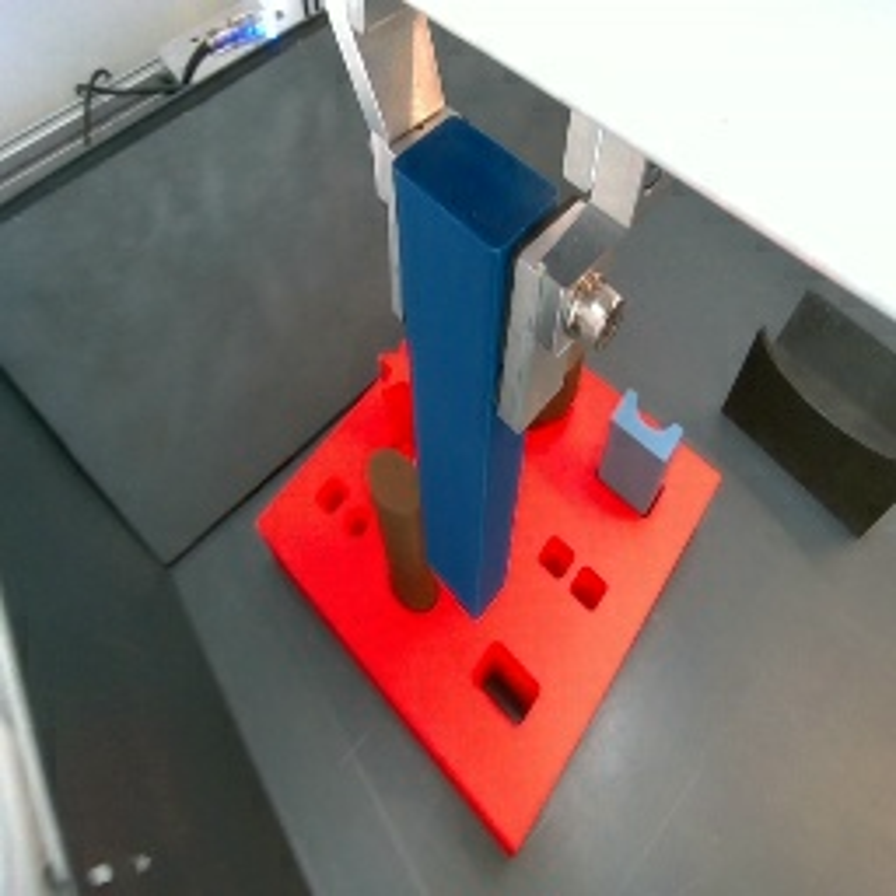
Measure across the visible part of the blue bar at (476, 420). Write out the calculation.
True size ≈ 15.4 cm
Endpoints: (476, 131), (476, 614)
Apparent size = 614 − 131 = 483 px
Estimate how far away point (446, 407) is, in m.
0.163
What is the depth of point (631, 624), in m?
0.334
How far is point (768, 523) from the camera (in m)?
0.410
